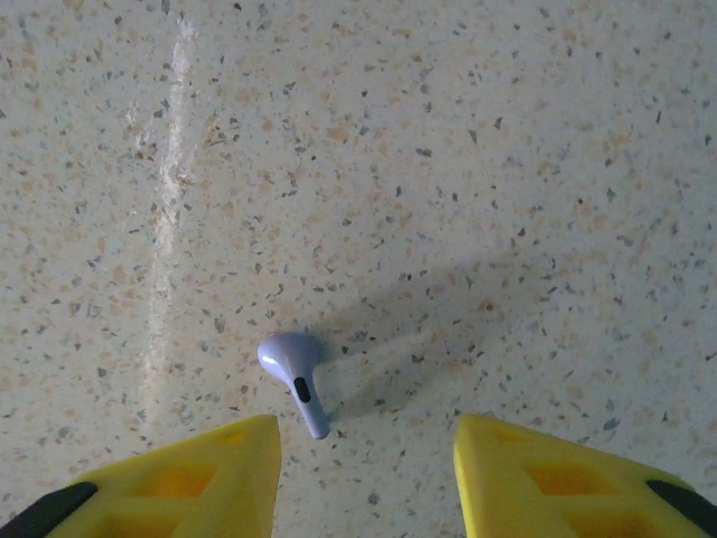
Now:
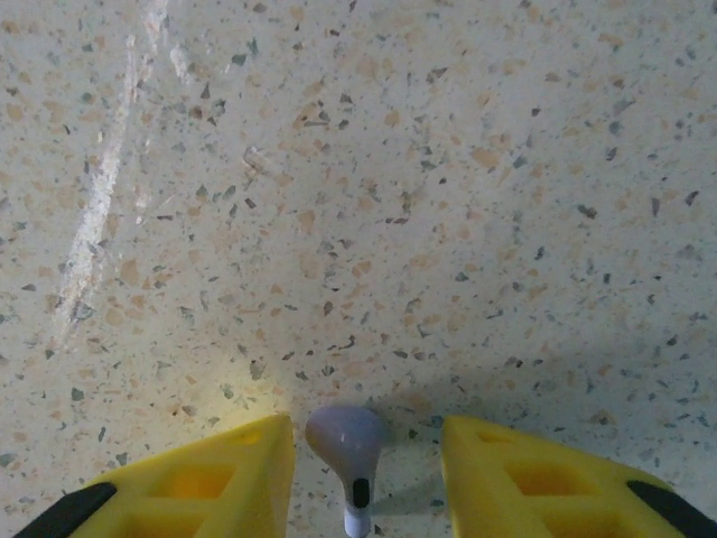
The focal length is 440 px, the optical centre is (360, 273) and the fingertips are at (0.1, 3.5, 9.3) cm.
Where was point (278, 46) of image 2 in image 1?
[181, 99]
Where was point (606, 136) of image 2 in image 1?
[420, 96]
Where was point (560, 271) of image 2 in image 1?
[418, 200]
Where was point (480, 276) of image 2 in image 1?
[359, 218]
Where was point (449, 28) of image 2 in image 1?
[289, 55]
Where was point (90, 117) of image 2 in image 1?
[73, 176]
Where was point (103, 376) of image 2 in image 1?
[116, 354]
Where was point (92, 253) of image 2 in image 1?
[92, 268]
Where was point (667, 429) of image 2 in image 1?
[543, 303]
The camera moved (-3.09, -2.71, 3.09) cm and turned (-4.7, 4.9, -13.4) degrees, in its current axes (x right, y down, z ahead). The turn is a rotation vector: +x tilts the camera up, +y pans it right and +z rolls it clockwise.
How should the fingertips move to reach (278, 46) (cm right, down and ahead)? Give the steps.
Same point in image 1: (181, 99)
Lens distortion: small
With the camera's turn undone = (181, 99) rotated by (4.7, -4.9, 13.4) degrees = (181, 4)
Disparity in x = 181 - 278 = -97 px
Pixels from centre = 181 - 360 = -179 px
Depth = (focal length · move right - pixels from centre · move ahead) / disparity = (440 · (-3.09) - (-179) · 3.09) / (-97) = (-1359.6 - (-553.11)) / (-97) = -806.49 / (-97) = 8.3 cm
Right of the camera = (x - centre x) · depth / focal length = (278 - 360) · 8.3 / 440 = -1.5 cm
Down from the camera = (y - centre y) · depth / focal length = (46 - 273) · 8.3 / 440 = -4.3 cm
From the fingertips = (right, down, depth) - fingertips = (-1.5, -4.3, 8.3) - (0.1, 3.5, 9.3) = (-1.6, -7.8, -1.0) cm
Between the fingers? no
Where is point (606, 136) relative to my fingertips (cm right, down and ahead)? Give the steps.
Same point in image 1: (420, 96)
Lens distortion: small
With the camera's turn undone = (420, 96) rotated by (4.7, -4.9, 13.4) degrees = (428, 70)
Disparity in x = 428 - 606 = -178 px
Pixels from centre = 428 - 360 = 68 px
Depth = (focal length · move right - pixels from centre · move ahead) / disparity = (440 · (-3.09) - 68 · 3.09) / (-178) = (-1359.6 - 210.12) / (-178) = -1569.72 / (-178) = 8.8 cm
Right of the camera = (x - centre x) · depth / focal length = (606 - 360) · 8.8 / 440 = 4.9 cm
Down from the camera = (y - centre y) · depth / focal length = (136 - 273) · 8.8 / 440 = -2.7 cm
From the fingertips = (right, down, depth) - fingertips = (4.9, -2.7, 8.8) - (0.1, 3.5, 9.3) = (4.8, -6.2, -0.5) cm
Between the fingers? no
